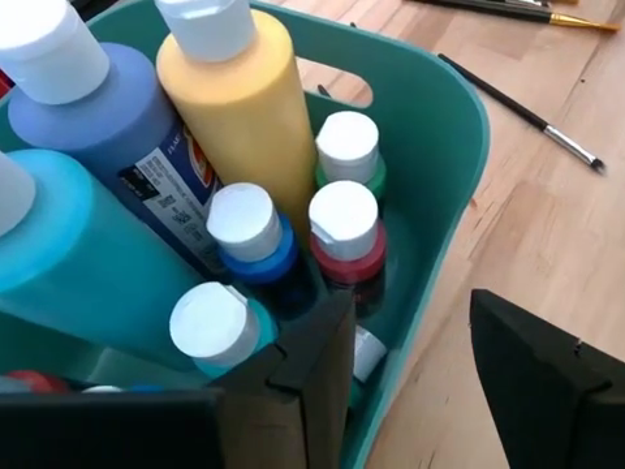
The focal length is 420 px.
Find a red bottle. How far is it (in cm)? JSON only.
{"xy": [348, 241], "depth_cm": 16.0}
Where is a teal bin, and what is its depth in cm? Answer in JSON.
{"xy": [426, 110], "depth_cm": 18.9}
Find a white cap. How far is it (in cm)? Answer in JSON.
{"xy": [31, 37], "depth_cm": 11.6}
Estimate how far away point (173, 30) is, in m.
0.132
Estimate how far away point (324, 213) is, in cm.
16.3
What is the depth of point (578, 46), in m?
0.343
